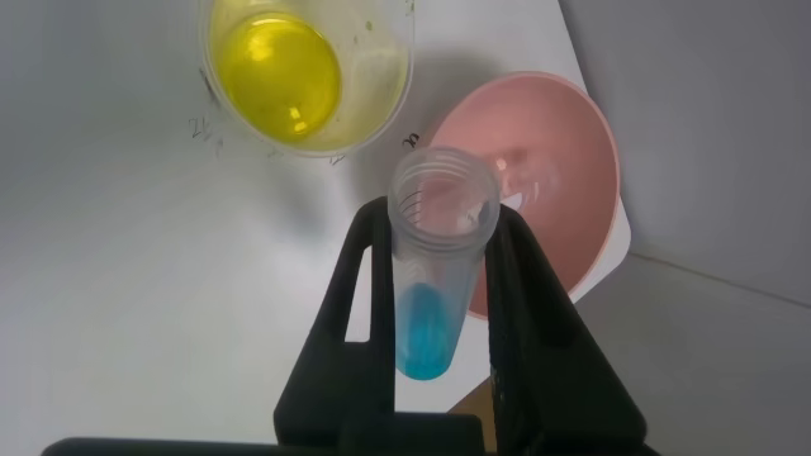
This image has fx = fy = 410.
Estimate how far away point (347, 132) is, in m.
0.265
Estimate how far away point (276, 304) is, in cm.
27.5
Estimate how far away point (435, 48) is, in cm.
28.1
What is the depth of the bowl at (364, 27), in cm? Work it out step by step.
Actual size ≈ 12.1 cm
Edges: (208, 78), (409, 78)
Size in pixels = 409 - 208 = 201 px
Distance from the camera = focal length * actual size / size in pixels = 410 * 12.1 / 201 = 24.7 cm
